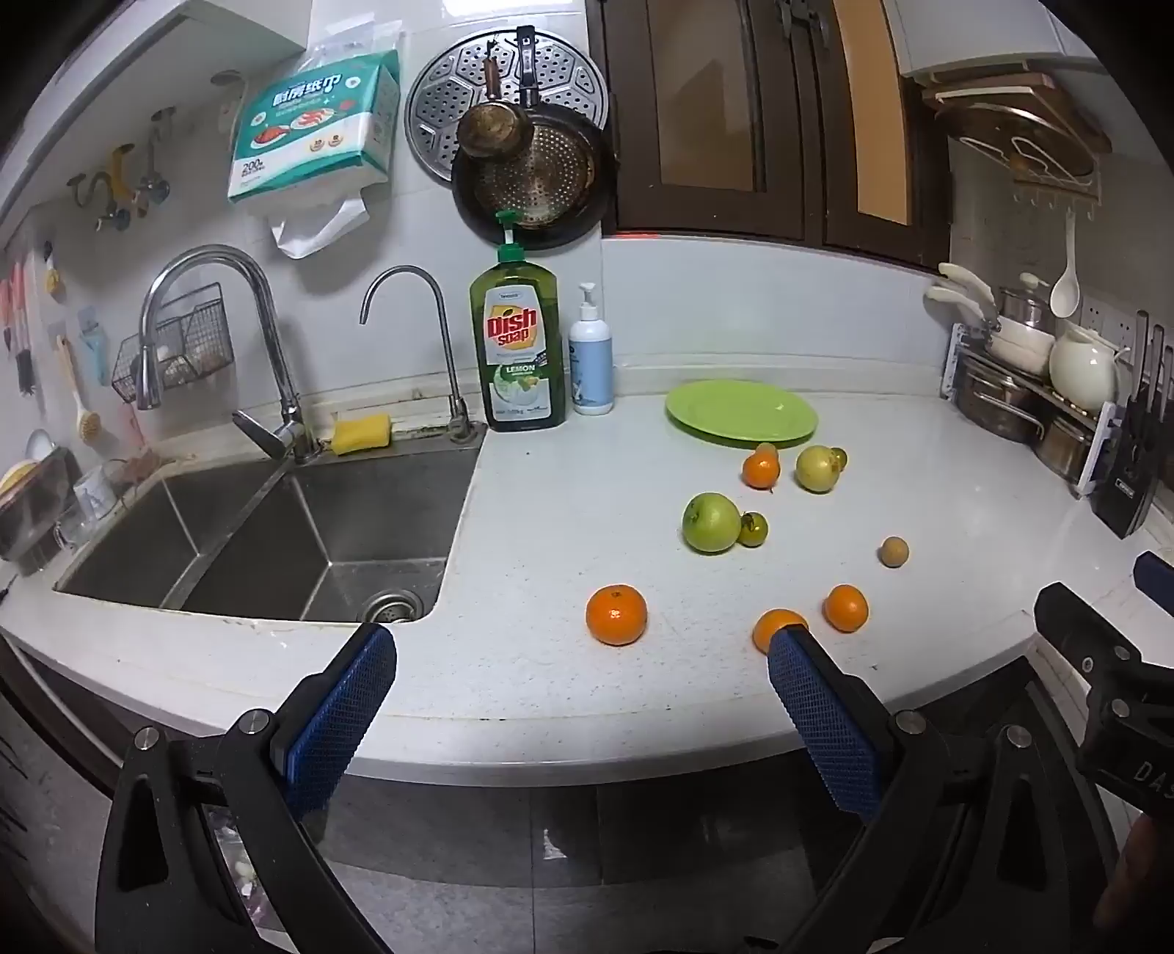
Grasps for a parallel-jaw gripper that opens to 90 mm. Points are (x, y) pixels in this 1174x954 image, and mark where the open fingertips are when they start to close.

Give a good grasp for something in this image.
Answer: [[876, 538], [907, 580]]

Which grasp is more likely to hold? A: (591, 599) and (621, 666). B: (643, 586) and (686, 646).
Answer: A

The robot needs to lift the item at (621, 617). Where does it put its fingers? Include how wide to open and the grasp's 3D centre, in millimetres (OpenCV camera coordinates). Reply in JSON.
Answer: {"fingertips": [[583, 599], [659, 653]], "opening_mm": 73, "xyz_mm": [26, 87, 303]}

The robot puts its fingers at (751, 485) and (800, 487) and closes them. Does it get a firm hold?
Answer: No

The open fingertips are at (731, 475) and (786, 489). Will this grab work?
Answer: Yes

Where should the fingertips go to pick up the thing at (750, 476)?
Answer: [[735, 478], [784, 481]]

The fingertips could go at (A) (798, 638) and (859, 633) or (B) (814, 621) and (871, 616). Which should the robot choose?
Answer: B

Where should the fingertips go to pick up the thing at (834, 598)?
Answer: [[811, 602], [875, 631]]

